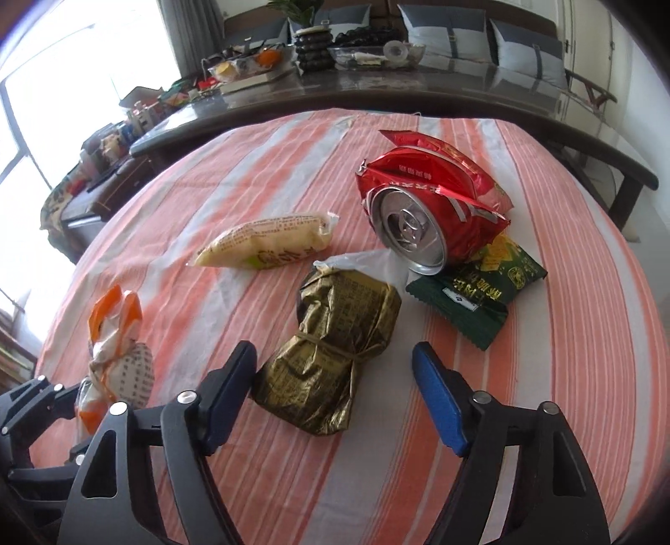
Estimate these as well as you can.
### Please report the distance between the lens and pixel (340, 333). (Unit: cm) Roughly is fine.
Roughly 10 cm from the viewpoint.

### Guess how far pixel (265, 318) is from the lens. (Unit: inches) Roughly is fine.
Estimated at 6 in.

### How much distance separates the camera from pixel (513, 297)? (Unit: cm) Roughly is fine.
It's 11 cm away.

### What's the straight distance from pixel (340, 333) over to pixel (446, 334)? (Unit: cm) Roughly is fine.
The distance is about 6 cm.

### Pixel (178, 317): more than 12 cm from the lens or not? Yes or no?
yes

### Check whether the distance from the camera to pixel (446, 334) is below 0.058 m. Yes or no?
no

